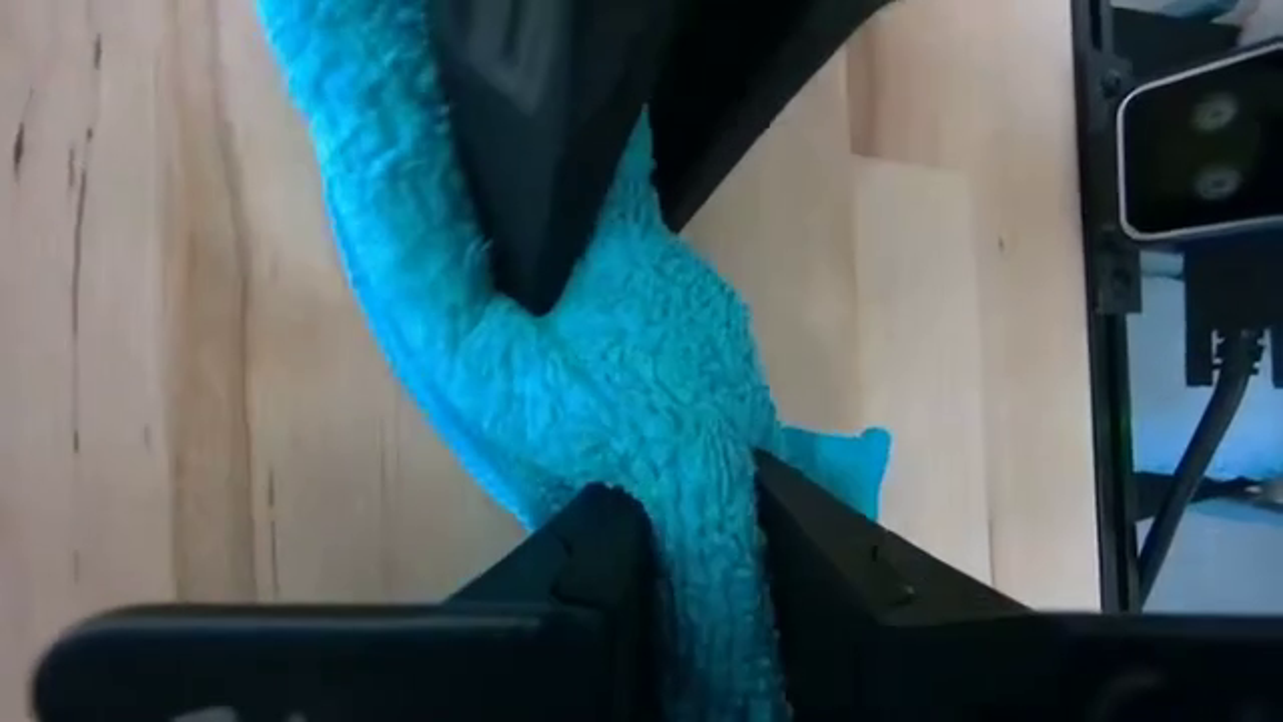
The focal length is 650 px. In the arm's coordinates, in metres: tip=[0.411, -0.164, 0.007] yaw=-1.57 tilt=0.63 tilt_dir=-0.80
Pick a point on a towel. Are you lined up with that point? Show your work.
Towel: pixel (608, 392)
Where the gripper would land if it went straight down: (670, 474)
Offset right in the image ≈ -0.022 m
Offset up in the image ≈ 0.014 m
Image right, in the arm's axes = (cos(yaw), sin(yaw)) = (cos(-1.57), sin(-1.57)) = (0.001, -1.000)
Image up, in the arm's axes = (-sin(yaw), cos(yaw)) = (1.000, 0.001)
Move = offset right * image right + offset up * image up = -0.022 * (0.001, -1.000) + 0.014 * (1.000, 0.001) = (0.014, 0.022) m
New position = tip + move = (0.411, -0.164) + (0.014, 0.022) = (0.425, -0.142) m
Distance to move = sqrt(0.014^2 + 0.022^2) = 0.026 m
Lined up (within 0.02 m)? 0.026 >= 0.02, so no
